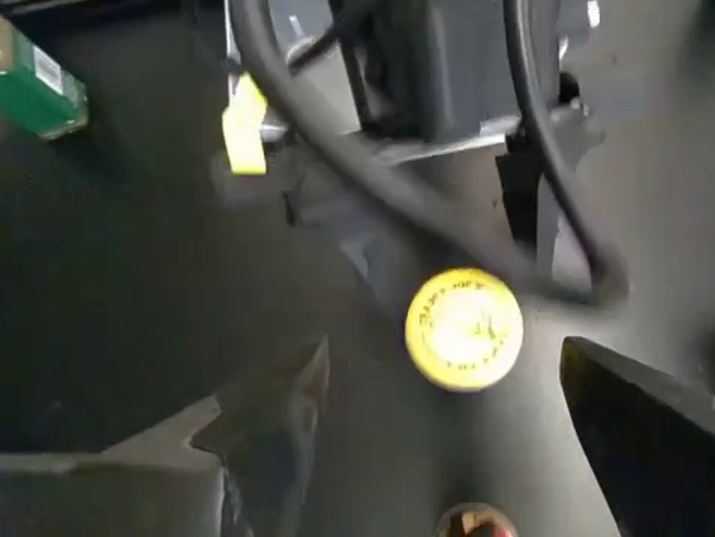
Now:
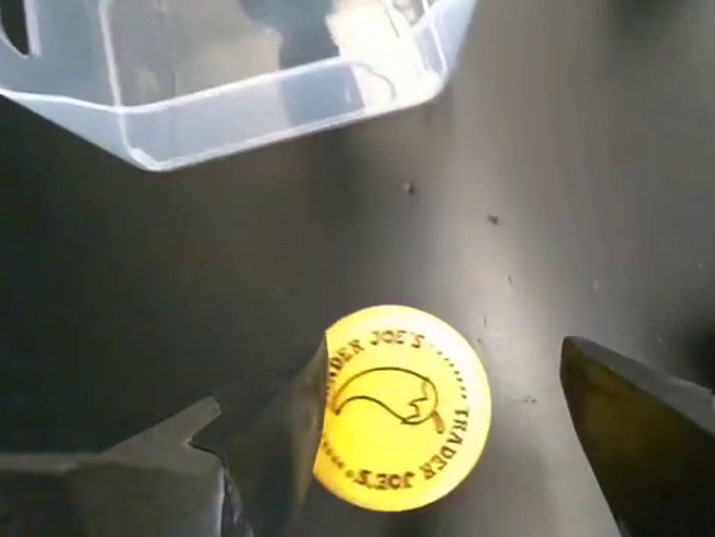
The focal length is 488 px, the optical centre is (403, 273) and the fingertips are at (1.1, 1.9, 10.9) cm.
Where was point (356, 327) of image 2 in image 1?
[440, 283]
